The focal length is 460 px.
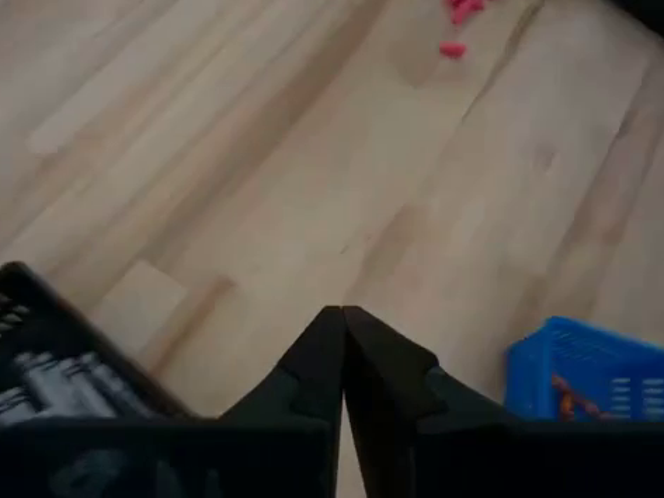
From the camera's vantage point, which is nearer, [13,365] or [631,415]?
[13,365]

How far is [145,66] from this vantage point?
1.152 ft

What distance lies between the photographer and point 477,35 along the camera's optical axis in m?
0.46

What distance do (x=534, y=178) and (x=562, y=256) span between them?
7.5 cm

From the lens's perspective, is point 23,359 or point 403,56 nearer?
point 23,359

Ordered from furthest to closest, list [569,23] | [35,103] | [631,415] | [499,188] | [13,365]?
[569,23]
[499,188]
[631,415]
[35,103]
[13,365]

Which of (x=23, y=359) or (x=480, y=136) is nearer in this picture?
(x=23, y=359)

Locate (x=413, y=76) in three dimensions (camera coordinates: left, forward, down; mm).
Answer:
(-74, 423, -159)

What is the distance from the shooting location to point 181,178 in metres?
0.33

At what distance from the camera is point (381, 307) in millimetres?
347

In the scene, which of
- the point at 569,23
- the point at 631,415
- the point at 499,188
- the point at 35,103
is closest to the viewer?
the point at 35,103

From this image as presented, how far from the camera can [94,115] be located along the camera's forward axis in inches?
12.92

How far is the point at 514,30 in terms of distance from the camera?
1.569 feet

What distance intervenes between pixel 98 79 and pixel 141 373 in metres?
0.23

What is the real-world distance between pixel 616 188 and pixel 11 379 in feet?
1.71

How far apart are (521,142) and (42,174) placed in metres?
0.40

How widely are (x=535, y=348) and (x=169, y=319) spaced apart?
0.26m

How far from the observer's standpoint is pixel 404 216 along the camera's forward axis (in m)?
0.38

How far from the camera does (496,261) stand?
388mm

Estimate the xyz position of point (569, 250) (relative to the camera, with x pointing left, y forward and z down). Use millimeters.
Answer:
(-210, 413, 1)

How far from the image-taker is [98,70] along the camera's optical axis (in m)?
0.34

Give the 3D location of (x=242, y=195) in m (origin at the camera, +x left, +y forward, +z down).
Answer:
(0.069, 0.342, -0.040)

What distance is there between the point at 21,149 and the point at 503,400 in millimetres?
397
